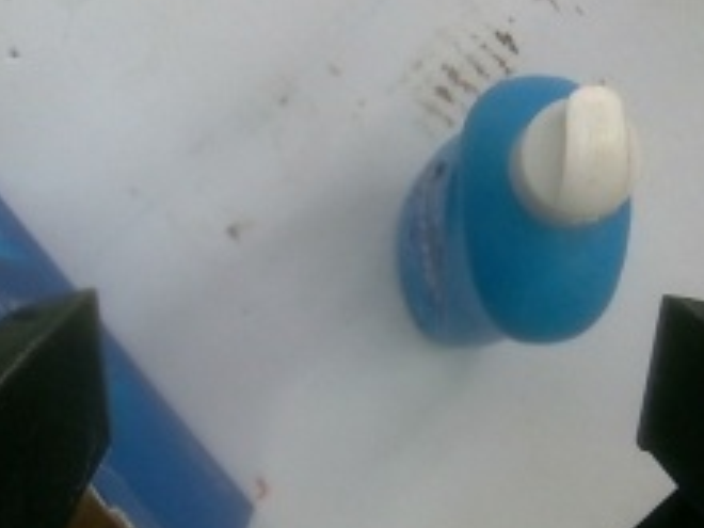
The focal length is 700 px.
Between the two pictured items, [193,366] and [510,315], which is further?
[193,366]

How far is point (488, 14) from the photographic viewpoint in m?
0.390

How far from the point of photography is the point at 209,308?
361mm

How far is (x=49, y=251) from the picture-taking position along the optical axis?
35.8cm

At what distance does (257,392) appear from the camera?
358mm

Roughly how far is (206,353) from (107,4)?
0.647ft

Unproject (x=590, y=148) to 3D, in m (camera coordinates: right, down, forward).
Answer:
(0.060, -0.029, 0.181)

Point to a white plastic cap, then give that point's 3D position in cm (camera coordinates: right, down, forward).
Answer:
[577, 155], at (5.7, -2.7, 18.2)

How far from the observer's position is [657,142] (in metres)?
0.389

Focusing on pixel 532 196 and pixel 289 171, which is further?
pixel 289 171

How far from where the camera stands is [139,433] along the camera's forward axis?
0.882 feet

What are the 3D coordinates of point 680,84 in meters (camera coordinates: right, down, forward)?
(0.177, -0.097, 0.393)

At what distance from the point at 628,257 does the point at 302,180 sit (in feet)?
0.587

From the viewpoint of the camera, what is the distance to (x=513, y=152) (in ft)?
0.645

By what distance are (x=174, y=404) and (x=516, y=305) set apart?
208 millimetres

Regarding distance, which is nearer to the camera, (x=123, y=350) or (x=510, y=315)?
(x=510, y=315)

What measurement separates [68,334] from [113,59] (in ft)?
1.053

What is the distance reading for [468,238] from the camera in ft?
0.713
